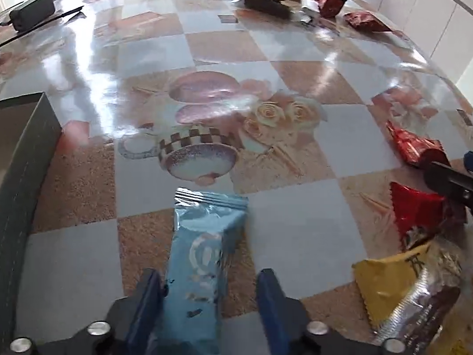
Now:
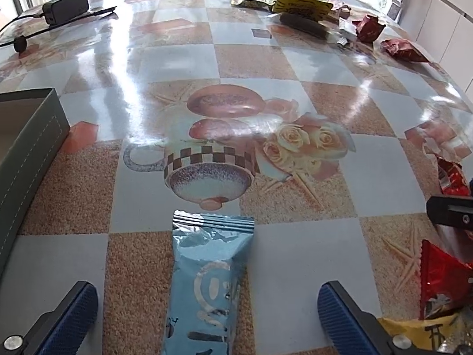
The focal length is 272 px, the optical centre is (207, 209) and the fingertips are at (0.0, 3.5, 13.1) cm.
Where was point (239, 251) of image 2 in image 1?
[232, 225]
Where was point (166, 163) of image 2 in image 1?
[159, 149]
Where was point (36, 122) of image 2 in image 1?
[33, 126]
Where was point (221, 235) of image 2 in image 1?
[217, 210]
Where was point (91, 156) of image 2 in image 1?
[88, 152]
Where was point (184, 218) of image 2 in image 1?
[185, 194]
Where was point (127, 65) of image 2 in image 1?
[105, 62]
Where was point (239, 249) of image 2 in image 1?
[231, 223]
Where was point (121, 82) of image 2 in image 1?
[102, 79]
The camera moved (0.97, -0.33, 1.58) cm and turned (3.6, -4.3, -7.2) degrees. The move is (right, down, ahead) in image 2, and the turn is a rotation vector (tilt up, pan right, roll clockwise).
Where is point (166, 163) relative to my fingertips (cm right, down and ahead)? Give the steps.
Match in image 1: (159, 149)
Lens distortion: small
Corrected for the turn = (159, 149) rotated by (-3.6, 4.3, 7.2) degrees = (187, 163)
Disparity in x = 187 - 166 = 21 px
Pixels from centre = 187 - 207 = -20 px
Depth = (focal length * move right - pixels from centre * move ahead) / disparity = (272 * 0.97 - (-20) * 1.58) / 21 = (263.84 - (-31.6)) / 21 = 295.44 / 21 = 14.1 cm
Right of the camera = (x - centre x) * depth / focal length = (166 - 207) * 14.1 / 272 = -2.1 cm
Down from the camera = (y - centre y) * depth / focal length = (163 - 209) * 14.1 / 272 = -2.4 cm
Offset = (right, down, depth) - fingertips = (-2.1, -2.4, 14.1) - (0.0, 3.5, 13.1) = (-2.1, -5.9, 1.0) cm
Between the fingers? no
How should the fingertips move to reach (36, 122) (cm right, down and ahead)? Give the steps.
Match in image 1: (33, 126)
Lens distortion: large, but it has little effect on this depth
Corrected for the turn = (33, 126) rotated by (-3.6, 4.3, 7.2) degrees = (73, 129)
Disparity in x = 73 - 36 = 37 px
Pixels from centre = 73 - 207 = -134 px
Depth = (focal length * move right - pixels from centre * move ahead) / disparity = (272 * 0.97 - (-134) * 1.58) / 37 = (263.84 - (-211.72)) / 37 = 475.56 / 37 = 12.9 cm
Right of the camera: about -9.9 cm
Down from the camera: about -5.0 cm
Offset = (right, down, depth) - fingertips = (-9.9, -5.0, 12.9) - (0.0, 3.5, 13.1) = (-9.9, -8.5, -0.2) cm
Between the fingers? no
